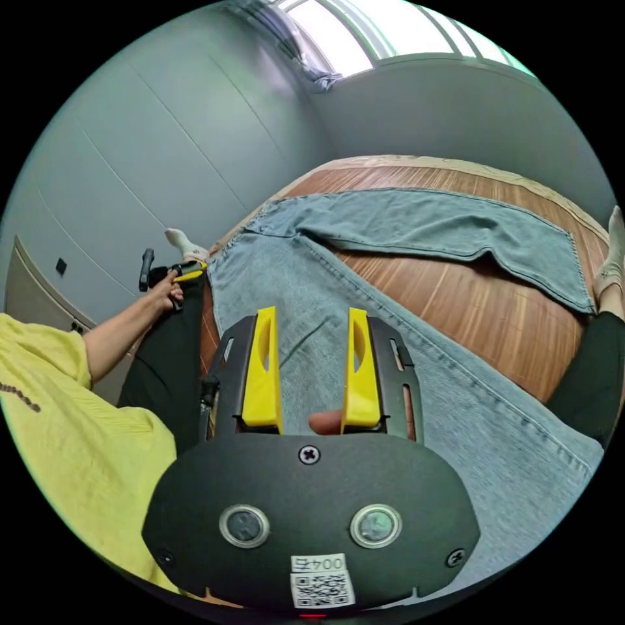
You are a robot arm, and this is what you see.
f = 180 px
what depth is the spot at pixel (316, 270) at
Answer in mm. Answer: approximately 365 mm
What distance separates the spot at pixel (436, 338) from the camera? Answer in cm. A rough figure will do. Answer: approximately 20 cm
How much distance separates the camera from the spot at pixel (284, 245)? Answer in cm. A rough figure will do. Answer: approximately 47 cm
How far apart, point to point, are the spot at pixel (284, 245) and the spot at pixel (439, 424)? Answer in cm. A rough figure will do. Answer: approximately 50 cm
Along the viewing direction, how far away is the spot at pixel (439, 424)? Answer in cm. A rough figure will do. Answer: approximately 15 cm
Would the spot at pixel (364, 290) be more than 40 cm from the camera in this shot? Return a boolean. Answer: false
